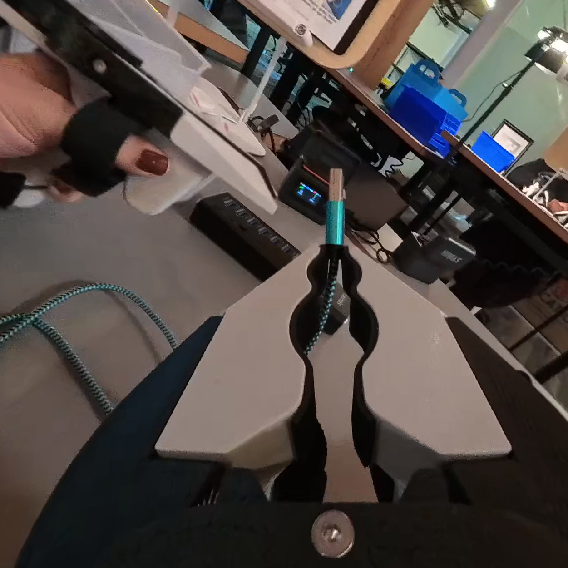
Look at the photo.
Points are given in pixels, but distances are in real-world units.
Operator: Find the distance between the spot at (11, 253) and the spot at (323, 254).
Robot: They're about 0.197 metres apart.
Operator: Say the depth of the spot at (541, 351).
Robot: Looks like 2.936 metres.
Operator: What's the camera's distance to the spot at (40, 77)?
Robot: Looks like 0.188 metres.
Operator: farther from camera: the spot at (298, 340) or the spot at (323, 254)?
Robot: The spot at (323, 254) is deeper.
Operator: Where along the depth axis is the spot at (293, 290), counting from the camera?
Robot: It's 0.106 metres away.
